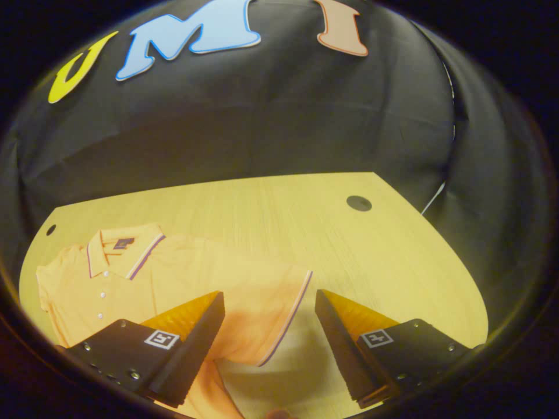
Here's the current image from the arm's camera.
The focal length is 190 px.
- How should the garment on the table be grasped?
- Gently, by the sleeve or hem edge.
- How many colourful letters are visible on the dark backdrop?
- There are three letters visible on the backdrop.
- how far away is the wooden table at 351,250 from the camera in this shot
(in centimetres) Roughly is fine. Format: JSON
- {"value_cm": 24}
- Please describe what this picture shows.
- A two-fingered gripper is positioned over a light wooden table on which an orange polo shirt is laid out, with a dark cloth and colourful letters behind it.
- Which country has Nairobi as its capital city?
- Nairobi is the capital city of Kenya.
